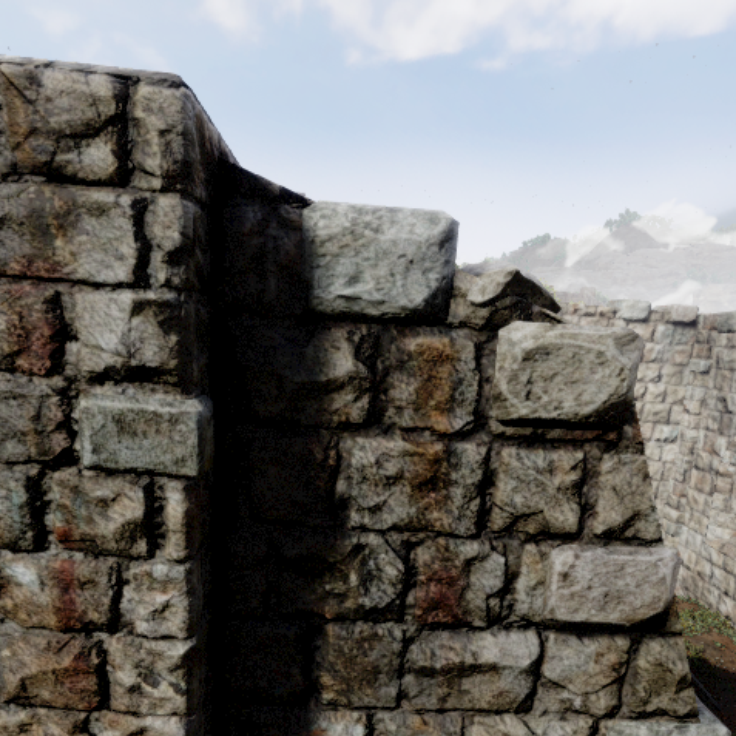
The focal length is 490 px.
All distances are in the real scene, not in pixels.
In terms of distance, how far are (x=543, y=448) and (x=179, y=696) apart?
186 cm

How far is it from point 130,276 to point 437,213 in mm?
1204

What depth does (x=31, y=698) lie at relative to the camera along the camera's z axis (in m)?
1.83

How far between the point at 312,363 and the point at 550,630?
174 cm

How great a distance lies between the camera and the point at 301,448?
2189 millimetres

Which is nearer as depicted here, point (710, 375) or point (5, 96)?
point (5, 96)

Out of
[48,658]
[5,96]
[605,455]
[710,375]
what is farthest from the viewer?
[710,375]

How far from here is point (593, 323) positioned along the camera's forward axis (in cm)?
1175

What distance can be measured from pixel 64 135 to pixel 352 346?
1.24 meters

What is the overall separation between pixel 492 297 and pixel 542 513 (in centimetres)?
103

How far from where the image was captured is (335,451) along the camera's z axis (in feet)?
7.21

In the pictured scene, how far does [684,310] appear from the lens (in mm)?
11712

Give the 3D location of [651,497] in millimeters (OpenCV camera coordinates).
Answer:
(1329, 613, 2292)

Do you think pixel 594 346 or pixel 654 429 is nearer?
pixel 594 346

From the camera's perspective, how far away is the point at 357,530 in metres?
2.24

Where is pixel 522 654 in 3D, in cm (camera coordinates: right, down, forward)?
(76, 142, 235)

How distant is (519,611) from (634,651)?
64cm

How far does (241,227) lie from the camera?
2.08 m

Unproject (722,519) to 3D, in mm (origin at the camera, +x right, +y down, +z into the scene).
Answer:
(7869, 3384, 10842)

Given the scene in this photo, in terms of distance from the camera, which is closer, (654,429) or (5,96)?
(5,96)

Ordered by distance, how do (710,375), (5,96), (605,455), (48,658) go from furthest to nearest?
1. (710,375)
2. (605,455)
3. (48,658)
4. (5,96)

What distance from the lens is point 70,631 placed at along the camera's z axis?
5.95 feet

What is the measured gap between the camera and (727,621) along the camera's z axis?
33.4ft
